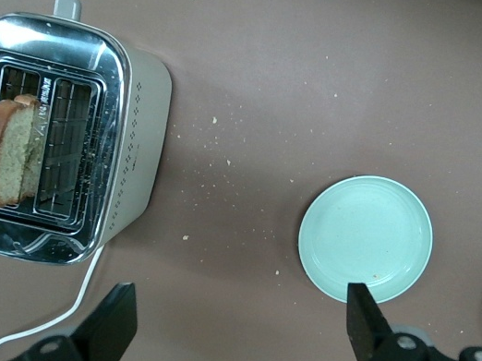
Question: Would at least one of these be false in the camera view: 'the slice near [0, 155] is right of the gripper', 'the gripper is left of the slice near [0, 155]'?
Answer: yes

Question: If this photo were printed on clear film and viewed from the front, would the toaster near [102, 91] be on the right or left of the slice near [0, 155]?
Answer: right

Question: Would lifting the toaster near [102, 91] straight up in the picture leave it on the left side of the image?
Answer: yes

